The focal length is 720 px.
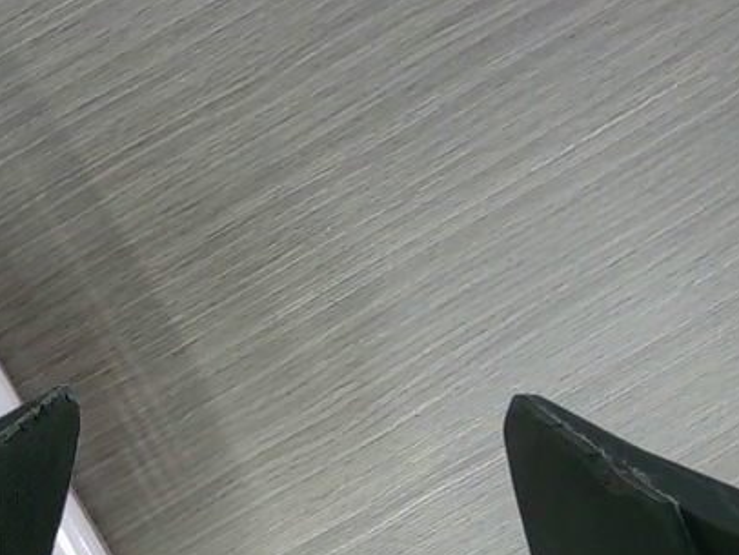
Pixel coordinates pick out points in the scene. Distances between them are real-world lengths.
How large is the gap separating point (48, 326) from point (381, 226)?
15.5 centimetres

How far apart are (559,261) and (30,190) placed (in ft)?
0.781

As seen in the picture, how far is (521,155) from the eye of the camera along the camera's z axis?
1.072 ft

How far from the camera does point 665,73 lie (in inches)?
13.08

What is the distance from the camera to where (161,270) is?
0.312 m

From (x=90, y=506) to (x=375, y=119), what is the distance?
216mm

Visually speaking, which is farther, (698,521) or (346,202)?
(346,202)

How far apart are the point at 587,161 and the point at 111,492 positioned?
26.0 cm

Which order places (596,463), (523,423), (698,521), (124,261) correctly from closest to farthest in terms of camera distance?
1. (698,521)
2. (596,463)
3. (523,423)
4. (124,261)

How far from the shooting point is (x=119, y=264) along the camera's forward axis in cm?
31.1

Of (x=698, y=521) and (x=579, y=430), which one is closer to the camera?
(x=698, y=521)

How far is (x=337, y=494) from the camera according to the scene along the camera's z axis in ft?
1.044

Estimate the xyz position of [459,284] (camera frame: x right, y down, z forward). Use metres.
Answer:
(0.040, 0.004, 0.324)

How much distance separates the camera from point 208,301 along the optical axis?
31.4 centimetres

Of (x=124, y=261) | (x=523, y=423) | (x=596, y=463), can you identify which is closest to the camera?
(x=596, y=463)

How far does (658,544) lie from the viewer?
0.292 ft

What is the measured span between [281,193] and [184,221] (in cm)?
4.4

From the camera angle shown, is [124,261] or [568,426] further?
[124,261]

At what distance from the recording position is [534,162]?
327mm

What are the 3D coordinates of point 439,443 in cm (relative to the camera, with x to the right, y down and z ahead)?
(3.1, 7.5, 32.2)

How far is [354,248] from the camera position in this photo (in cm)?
32.0

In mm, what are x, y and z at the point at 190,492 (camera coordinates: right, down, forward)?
(-81, 97, 313)

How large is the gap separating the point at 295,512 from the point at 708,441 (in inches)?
7.52
